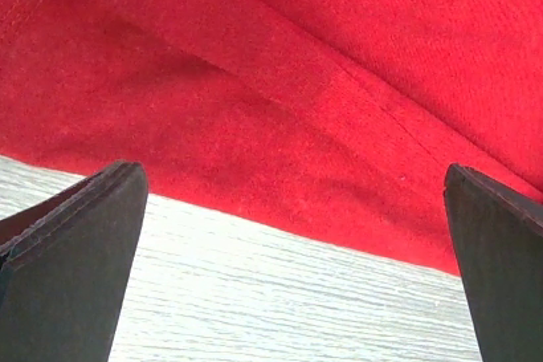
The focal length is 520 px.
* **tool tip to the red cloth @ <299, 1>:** 10 cm.
